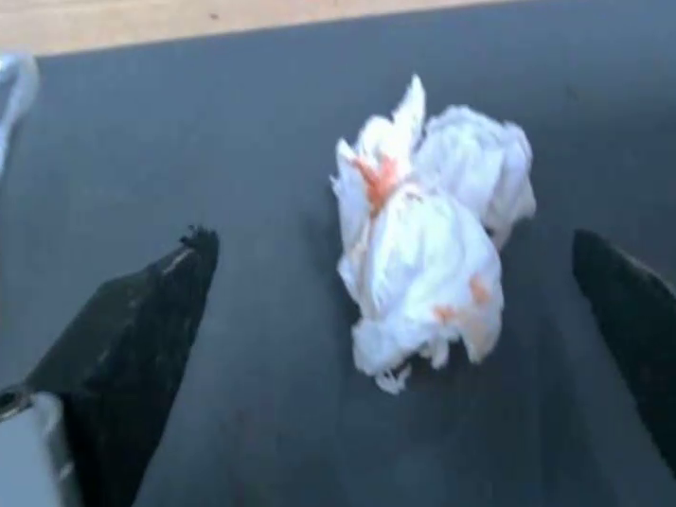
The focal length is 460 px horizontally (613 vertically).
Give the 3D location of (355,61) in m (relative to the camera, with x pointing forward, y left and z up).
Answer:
(0.177, -0.007, 0.056)

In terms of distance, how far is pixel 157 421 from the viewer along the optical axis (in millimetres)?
93

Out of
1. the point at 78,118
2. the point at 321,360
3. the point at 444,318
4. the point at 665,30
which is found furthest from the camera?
the point at 665,30

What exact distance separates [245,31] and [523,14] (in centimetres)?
12.2

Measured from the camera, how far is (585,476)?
11.3cm

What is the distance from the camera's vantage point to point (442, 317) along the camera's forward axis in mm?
100

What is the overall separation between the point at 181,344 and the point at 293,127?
0.076 meters

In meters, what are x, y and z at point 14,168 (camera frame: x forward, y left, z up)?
(0.151, 0.102, 0.020)

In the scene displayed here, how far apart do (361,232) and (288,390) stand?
0.036 meters

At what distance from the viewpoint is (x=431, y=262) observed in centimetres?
10.4

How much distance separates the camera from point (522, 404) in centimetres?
12.1

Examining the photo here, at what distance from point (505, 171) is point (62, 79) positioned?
0.156 metres

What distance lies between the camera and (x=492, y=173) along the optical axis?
4.55 inches

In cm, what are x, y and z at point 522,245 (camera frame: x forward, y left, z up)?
(14.3, -5.9, 0.2)

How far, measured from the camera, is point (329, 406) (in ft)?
0.385

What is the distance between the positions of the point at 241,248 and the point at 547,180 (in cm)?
10.5

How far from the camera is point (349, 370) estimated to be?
0.122 metres

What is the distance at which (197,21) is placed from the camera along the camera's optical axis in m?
0.195

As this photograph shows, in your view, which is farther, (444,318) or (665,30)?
(665,30)

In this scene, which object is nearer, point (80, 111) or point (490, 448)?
point (490, 448)

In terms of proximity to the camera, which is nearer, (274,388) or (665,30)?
(274,388)

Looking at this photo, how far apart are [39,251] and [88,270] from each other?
0.017 m

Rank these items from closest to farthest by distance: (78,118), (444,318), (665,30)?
(444,318) < (78,118) < (665,30)
